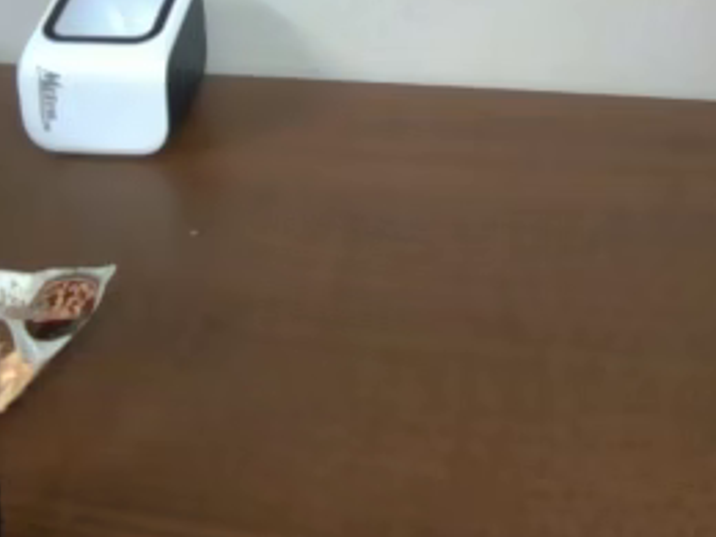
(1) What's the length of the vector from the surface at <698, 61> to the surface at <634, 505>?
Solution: 14.8 inches.
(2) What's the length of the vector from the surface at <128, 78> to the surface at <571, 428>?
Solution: 12.7 inches.
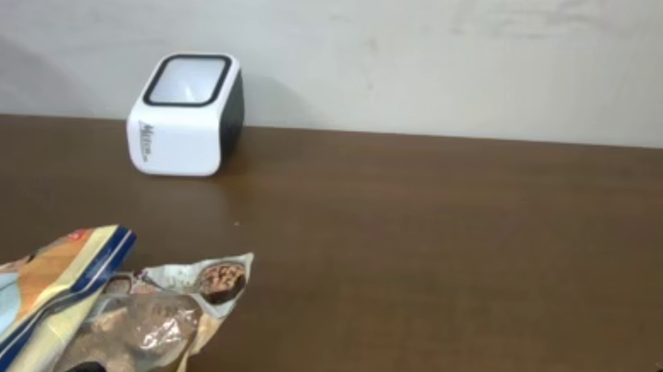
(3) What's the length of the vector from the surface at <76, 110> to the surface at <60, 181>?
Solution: 7.5 inches.
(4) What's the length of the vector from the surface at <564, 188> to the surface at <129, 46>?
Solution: 19.7 inches.
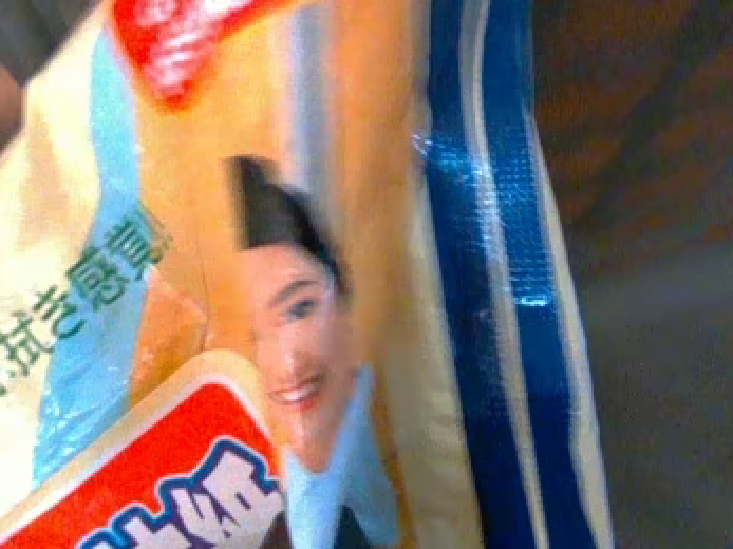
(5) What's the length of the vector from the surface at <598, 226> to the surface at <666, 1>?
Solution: 3.2 inches.
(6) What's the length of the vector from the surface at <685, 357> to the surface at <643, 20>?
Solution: 5.9 inches.
